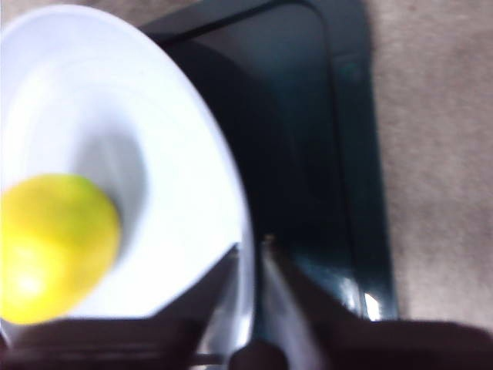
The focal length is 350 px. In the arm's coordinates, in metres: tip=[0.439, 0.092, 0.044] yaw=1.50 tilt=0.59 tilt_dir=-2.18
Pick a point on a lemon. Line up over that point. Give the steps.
Lemon: at (54, 247)
Going straight down, the gripper lands at: (255, 267)
Gap right in the picture ≈ -0.086 m
Gap up in the picture ≈ -0.001 m
Picture right, in the arm's axes = (cos(yaw), sin(yaw)) = (cos(1.50), sin(1.50)) = (0.071, 0.997)
Picture up, in the arm's axes = (-sin(yaw), cos(yaw)) = (-0.997, 0.071)
Move = gap right × picture right + gap up × picture up = -0.086 × (0.071, 0.997) + (-0.001) × (-0.997, 0.071) = (-0.005, -0.086) m
Target = tip + move = (0.439, 0.092) + (-0.005, -0.086) = (0.434, 0.006) m
Length of the move = √((-0.005)² + (-0.086)²) = 0.086 m
Already lined up (within 0.02 m)? 0.086 ≥ 0.02, so no
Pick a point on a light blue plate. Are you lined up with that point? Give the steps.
Light blue plate: at (186, 154)
Going straight down, the gripper lands at: (255, 267)
Gap right in the picture ≈ -0.043 m
Gap up in the picture ≈ 0.039 m
Picture right, in the arm's axes = (cos(yaw), sin(yaw)) = (cos(1.50), sin(1.50)) = (0.071, 0.997)
Picture up, in the arm's axes = (-sin(yaw), cos(yaw)) = (-0.997, 0.071)
Move = gap right × picture right + gap up × picture up = -0.043 × (0.071, 0.997) + 0.039 × (-0.997, 0.071) = (-0.042, -0.040) m
Target = tip + move = (0.439, 0.092) + (-0.042, -0.040) = (0.397, 0.052) m
Length of the move = √((-0.042)² + (-0.040)²) = 0.058 m
Lined up (within 0.02 m)? 0.058 ≥ 0.02, so no
